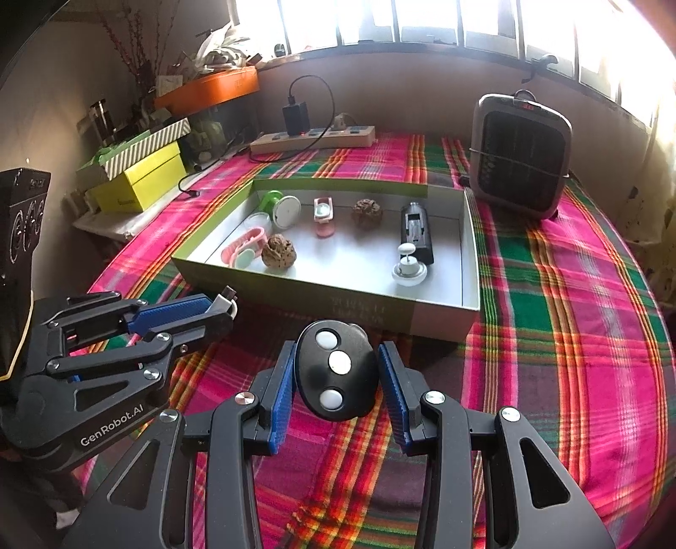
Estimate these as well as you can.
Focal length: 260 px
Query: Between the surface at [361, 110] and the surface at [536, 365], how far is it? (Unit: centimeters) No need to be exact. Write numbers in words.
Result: sixty centimetres
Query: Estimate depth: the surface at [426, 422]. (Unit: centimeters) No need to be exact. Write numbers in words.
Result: seven centimetres
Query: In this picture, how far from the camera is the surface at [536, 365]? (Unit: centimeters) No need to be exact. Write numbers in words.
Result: thirteen centimetres
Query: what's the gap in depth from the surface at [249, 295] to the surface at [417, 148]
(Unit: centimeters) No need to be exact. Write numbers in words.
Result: twenty-two centimetres
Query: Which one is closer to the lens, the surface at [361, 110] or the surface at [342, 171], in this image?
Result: the surface at [342, 171]
